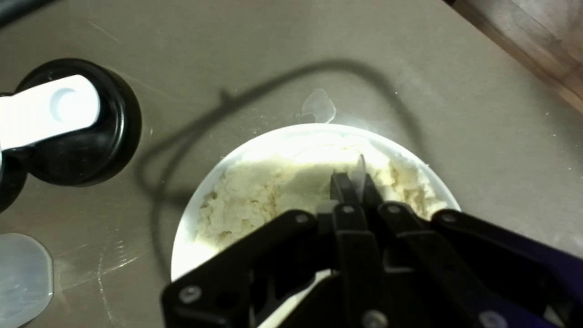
farther of the bowl at pixel <186, 255> and the measuring spoon at pixel <361, 175> - the bowl
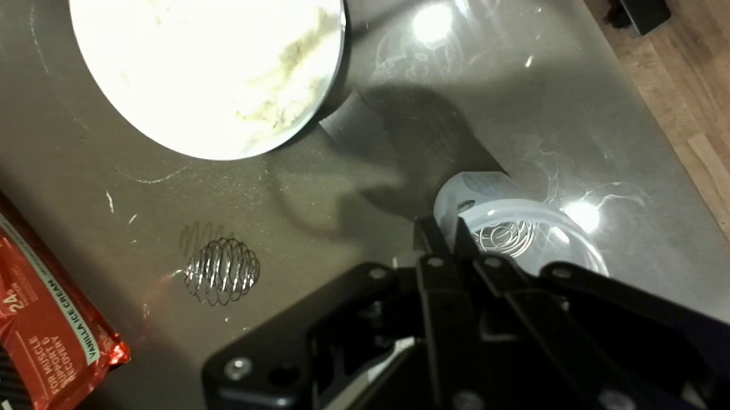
farther of the spot at pixel <536, 99> and the spot at pixel <461, 332> - the spot at pixel <536, 99>
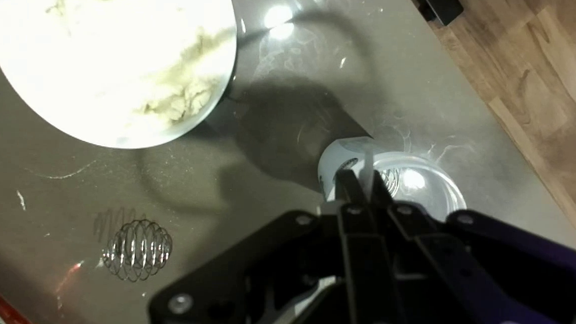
farther of the spot at pixel <269, 10> and the spot at pixel <501, 224> - the spot at pixel <269, 10>
